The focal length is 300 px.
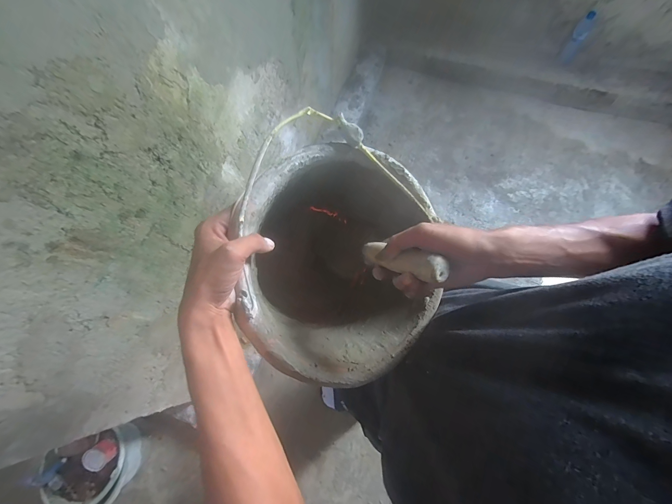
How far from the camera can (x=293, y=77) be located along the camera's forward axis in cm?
99.7

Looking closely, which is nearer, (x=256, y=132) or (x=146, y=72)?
(x=146, y=72)

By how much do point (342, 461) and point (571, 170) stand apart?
1731mm

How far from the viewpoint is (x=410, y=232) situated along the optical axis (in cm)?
31.8

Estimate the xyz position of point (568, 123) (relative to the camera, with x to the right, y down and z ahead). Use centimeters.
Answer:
(119.7, -66.2, 156.1)

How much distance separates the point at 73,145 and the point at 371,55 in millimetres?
1597

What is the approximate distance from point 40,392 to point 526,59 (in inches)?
84.32

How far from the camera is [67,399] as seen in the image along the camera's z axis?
22.88 inches

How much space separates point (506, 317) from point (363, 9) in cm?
170.4

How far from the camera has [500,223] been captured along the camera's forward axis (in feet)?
4.83

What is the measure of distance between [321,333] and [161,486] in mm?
1262

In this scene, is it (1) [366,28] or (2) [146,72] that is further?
(1) [366,28]

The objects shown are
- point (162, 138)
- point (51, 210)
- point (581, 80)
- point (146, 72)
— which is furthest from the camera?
point (581, 80)

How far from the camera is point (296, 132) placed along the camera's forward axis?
3.894 ft

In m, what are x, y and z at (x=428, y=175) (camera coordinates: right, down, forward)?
(0.474, -0.392, 1.562)

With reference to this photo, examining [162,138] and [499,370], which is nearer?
[499,370]

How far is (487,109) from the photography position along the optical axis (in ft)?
5.32

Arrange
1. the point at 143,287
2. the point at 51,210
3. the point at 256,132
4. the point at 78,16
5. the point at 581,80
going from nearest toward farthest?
the point at 78,16
the point at 51,210
the point at 143,287
the point at 256,132
the point at 581,80

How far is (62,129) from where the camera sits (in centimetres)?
41.3

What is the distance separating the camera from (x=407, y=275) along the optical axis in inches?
12.95

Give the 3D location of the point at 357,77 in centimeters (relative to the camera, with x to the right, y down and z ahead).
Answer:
(11.4, -92.1, 159.9)

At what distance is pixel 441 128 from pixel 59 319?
1.72 m

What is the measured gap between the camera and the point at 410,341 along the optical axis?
1.312 ft
